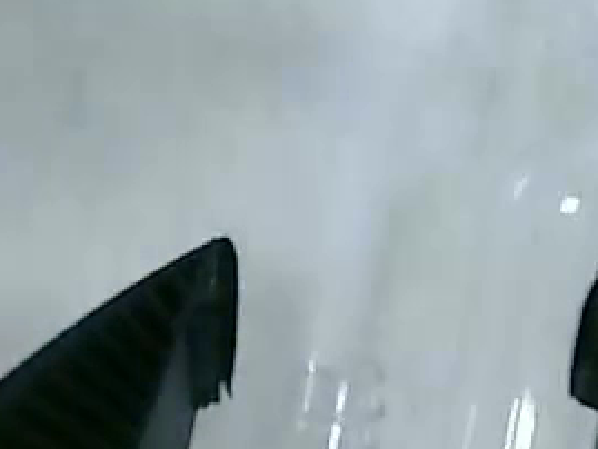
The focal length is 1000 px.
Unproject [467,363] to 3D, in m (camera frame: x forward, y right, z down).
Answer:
(0.184, 0.031, 0.025)

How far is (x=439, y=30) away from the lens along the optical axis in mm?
180

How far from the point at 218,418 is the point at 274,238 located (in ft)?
0.110

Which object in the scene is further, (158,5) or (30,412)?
(158,5)

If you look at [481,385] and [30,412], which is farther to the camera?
[481,385]

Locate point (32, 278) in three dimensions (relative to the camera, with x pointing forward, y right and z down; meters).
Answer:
(0.175, -0.046, 0.009)

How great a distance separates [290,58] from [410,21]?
0.075 ft

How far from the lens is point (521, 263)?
18.4 centimetres

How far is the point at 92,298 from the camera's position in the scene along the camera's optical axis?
0.177 m

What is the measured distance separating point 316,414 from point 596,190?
6.6cm

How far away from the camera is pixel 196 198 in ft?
0.581

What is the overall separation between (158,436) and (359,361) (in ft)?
0.248

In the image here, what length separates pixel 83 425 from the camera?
105 millimetres

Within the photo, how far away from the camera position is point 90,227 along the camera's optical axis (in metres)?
0.175

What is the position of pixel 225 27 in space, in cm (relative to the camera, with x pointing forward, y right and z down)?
(17.6, -1.3, -3.5)

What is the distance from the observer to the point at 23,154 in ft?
0.568

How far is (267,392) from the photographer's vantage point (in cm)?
18.1

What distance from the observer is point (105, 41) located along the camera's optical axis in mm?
173

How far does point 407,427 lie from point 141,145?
70mm

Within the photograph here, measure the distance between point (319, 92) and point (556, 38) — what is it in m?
0.045
